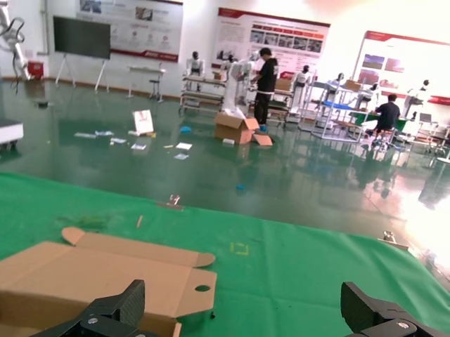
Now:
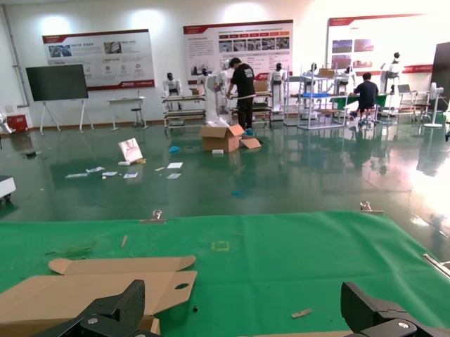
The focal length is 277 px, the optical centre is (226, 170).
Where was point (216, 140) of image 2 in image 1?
[229, 130]
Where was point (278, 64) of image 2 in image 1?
[306, 67]
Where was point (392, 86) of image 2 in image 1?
[414, 112]
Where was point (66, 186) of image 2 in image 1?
[72, 143]
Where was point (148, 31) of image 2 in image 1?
[182, 4]
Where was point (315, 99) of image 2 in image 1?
[334, 109]
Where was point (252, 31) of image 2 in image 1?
[286, 27]
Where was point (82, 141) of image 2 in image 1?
[95, 102]
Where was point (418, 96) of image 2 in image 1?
[437, 128]
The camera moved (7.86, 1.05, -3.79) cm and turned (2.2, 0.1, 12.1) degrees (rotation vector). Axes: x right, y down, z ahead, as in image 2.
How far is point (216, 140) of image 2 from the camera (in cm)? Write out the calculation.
Same point in image 1: (229, 130)
Lens distortion: small
Corrected for the turn = (229, 130) rotated by (-2.2, -0.1, -12.1) degrees = (221, 141)
Parallax in x = 221 - 216 = 5 px, too small to triangulate
Depth ≈ 435.4 cm
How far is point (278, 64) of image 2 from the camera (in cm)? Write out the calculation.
Same point in image 1: (306, 67)
Lens distortion: small
Corrected for the turn = (306, 67) rotated by (-2.2, -0.1, -12.1) degrees = (282, 65)
Parallax in x = 282 - 278 = 4 px, too small to triangulate
Depth ≈ 698.3 cm
